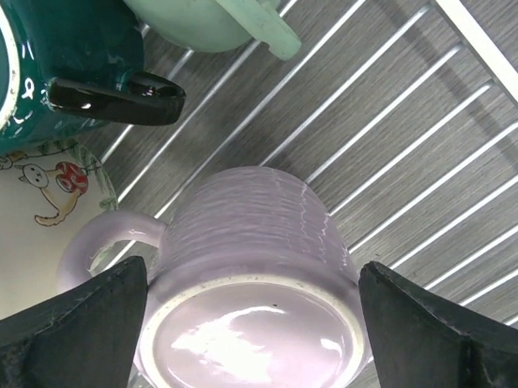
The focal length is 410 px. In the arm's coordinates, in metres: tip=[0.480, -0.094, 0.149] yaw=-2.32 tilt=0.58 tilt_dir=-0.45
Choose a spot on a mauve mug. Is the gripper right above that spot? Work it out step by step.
Mauve mug: at (252, 341)
Where the gripper would land: (252, 269)
Offset right in the picture ~ 0.002 m
Offset up in the picture ~ -0.023 m
Picture right, in the arm's axes = (cos(yaw), sin(yaw)) = (cos(-2.32), sin(-2.32)) = (-0.681, -0.732)
Picture up, in the arm's axes = (-sin(yaw), cos(yaw)) = (0.732, -0.681)
Move = offset right * picture right + offset up * picture up = 0.002 * (-0.681, -0.732) + (-0.023) * (0.732, -0.681) = (-0.018, 0.014) m
Target = tip + move = (0.480, -0.094) + (-0.018, 0.014) = (0.462, -0.080) m
Distance to move = sqrt((-0.018)**2 + 0.014**2) = 0.023 m
Lined up (within 0.02 m)? 0.023 >= 0.02, so no
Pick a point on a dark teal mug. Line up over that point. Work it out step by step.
Dark teal mug: at (4, 67)
Where the gripper would land: (252, 269)
Offset right in the picture ~ -0.089 m
Offset up in the picture ~ 0.071 m
Picture right, in the arm's axes = (cos(yaw), sin(yaw)) = (cos(-2.32), sin(-2.32)) = (-0.681, -0.732)
Picture up, in the arm's axes = (-sin(yaw), cos(yaw)) = (0.732, -0.681)
Move = offset right * picture right + offset up * picture up = -0.089 * (-0.681, -0.732) + 0.071 * (0.732, -0.681) = (0.113, 0.017) m
Target = tip + move = (0.480, -0.094) + (0.113, 0.017) = (0.593, -0.077) m
Distance to move = sqrt(0.113**2 + 0.017**2) = 0.114 m
Lined up before the move (within 0.02 m)? 0.114 >= 0.02, so no
